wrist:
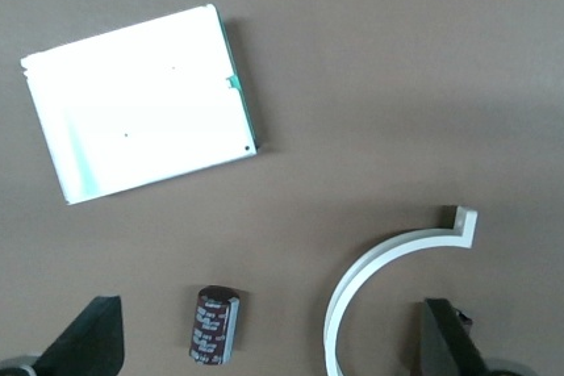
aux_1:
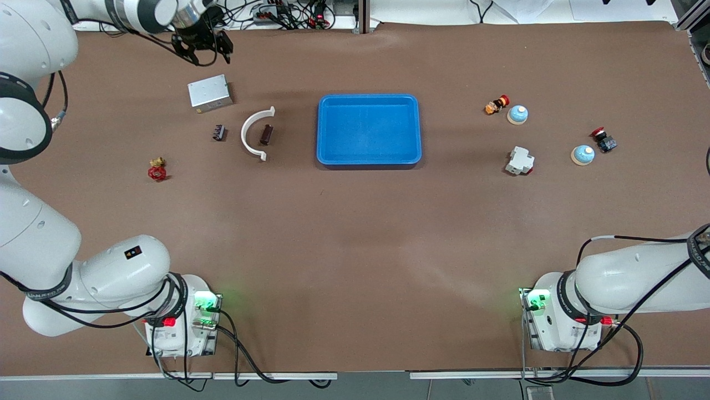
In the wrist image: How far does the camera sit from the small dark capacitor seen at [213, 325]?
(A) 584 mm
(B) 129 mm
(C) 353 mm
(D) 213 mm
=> (C) 353 mm
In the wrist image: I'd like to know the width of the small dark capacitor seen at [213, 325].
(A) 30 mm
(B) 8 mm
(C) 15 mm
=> (A) 30 mm
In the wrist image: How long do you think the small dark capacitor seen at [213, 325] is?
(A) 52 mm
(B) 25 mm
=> (A) 52 mm
